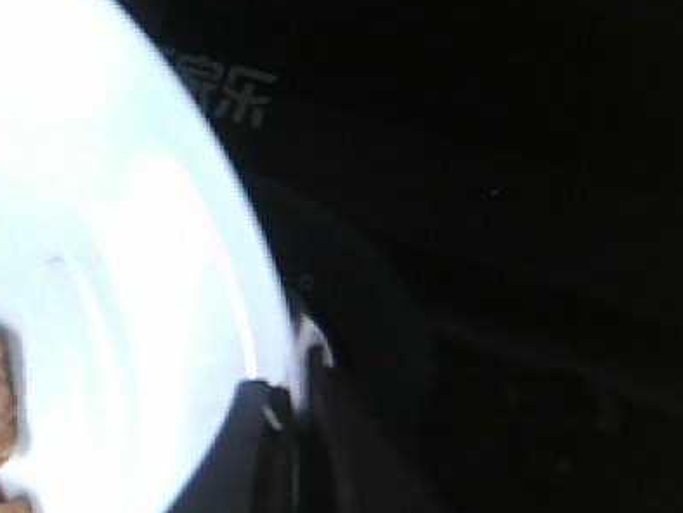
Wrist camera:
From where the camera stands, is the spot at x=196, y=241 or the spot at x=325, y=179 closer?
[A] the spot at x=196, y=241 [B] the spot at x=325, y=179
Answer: A
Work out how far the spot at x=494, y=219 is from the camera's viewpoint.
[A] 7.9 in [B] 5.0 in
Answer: A
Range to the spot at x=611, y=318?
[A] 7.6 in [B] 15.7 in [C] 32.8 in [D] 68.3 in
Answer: A
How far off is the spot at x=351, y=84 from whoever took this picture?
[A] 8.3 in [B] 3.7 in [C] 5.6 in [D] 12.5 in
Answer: A
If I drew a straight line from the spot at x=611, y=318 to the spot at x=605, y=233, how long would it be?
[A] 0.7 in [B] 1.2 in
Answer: A
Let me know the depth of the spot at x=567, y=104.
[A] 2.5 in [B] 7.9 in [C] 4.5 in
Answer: B
